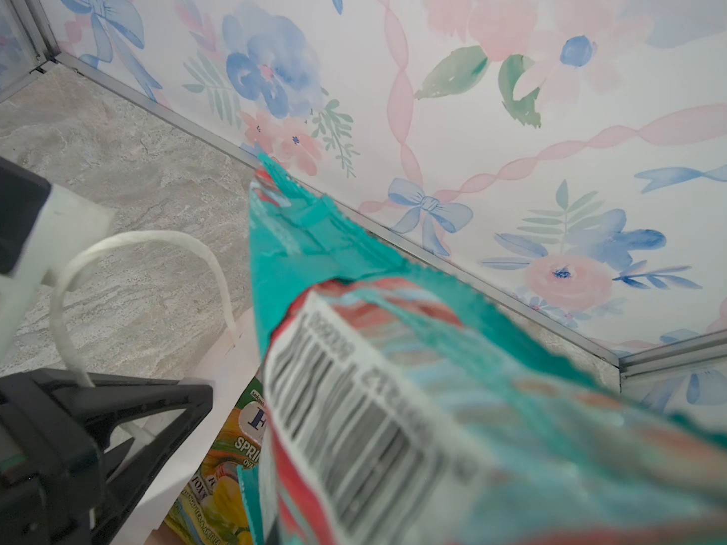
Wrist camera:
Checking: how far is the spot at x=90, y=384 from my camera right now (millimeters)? approximately 137 mm
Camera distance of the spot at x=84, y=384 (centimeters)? approximately 13.5 cm
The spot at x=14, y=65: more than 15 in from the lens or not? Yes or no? yes
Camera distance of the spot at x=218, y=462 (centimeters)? approximately 34.1 cm
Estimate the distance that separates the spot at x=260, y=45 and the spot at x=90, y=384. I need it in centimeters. approximately 46.2 cm
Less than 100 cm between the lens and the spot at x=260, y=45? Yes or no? yes
